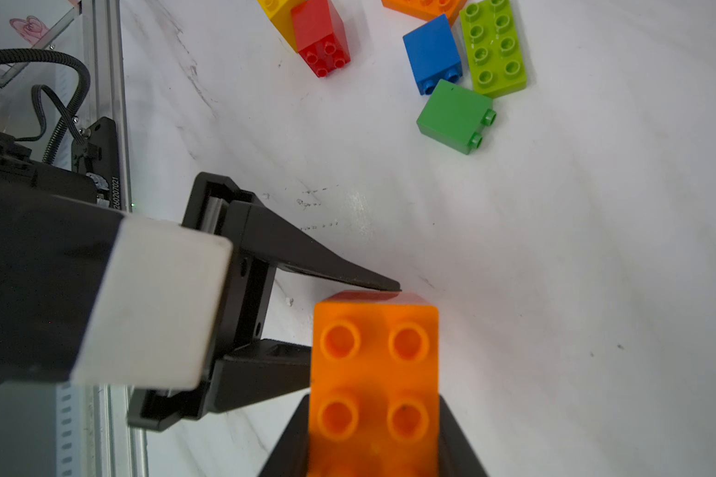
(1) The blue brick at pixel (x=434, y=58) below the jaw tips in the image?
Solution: Nope
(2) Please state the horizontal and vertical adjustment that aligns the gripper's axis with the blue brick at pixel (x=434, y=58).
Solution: Right 4.1 cm, then up 9.8 cm
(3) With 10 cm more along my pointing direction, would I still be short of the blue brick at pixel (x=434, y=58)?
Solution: Yep
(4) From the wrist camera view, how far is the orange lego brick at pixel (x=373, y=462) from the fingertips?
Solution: Roughly 2.8 cm
